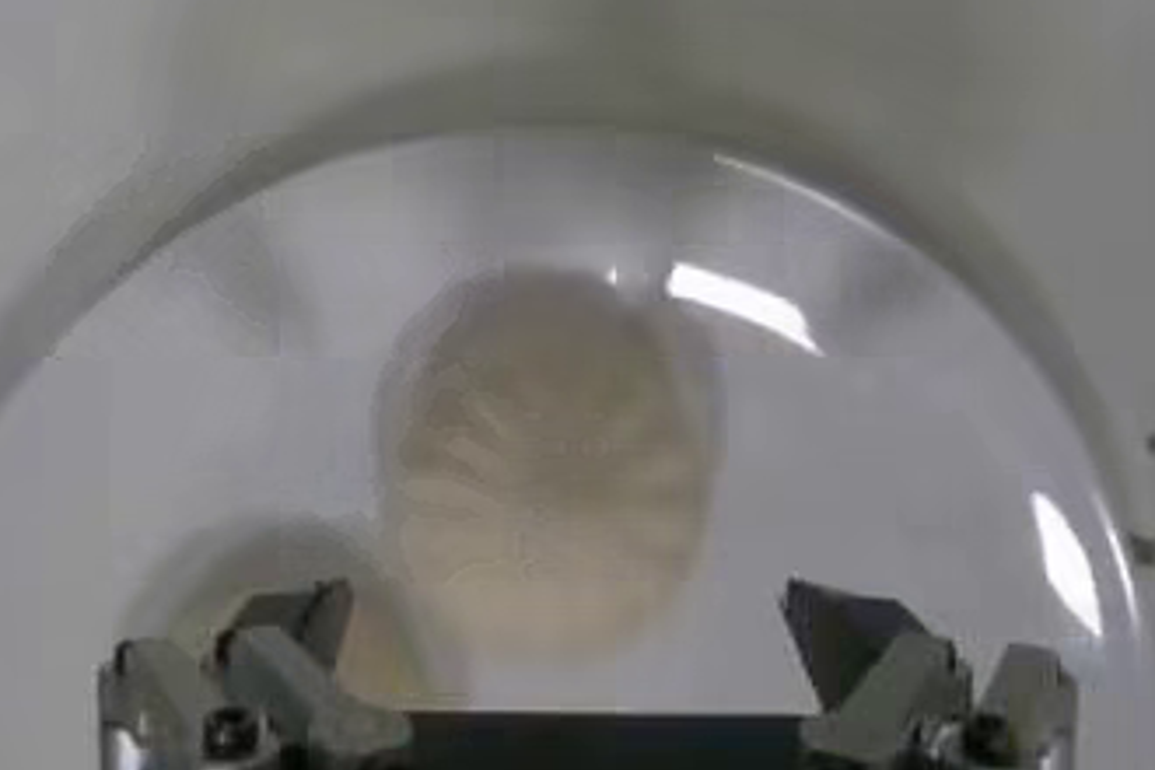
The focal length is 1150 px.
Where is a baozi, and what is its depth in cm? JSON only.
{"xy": [547, 463], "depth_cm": 28.8}
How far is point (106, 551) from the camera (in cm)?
26.9
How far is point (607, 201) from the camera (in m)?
0.27
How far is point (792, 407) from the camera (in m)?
0.29
